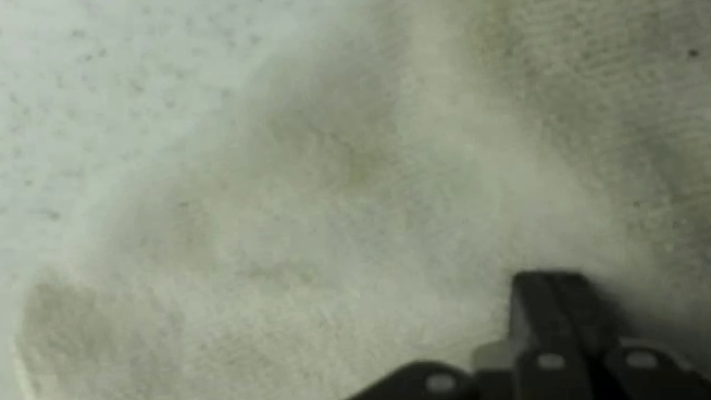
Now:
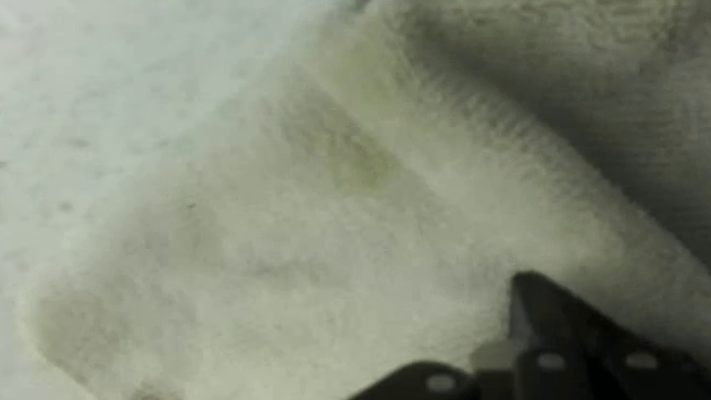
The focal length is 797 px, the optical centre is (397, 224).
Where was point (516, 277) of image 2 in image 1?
moved
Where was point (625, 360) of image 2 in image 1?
on the gripper
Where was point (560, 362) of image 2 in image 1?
on the gripper
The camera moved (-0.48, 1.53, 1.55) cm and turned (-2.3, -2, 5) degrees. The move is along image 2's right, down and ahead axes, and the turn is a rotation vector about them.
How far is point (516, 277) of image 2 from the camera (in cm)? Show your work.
Match in image 1: it moved, so can't triangulate
Depth ≈ 16.5 cm
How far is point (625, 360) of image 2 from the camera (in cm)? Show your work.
Match in image 1: it moves with the camera, so can't triangulate
Depth ≈ 12.8 cm
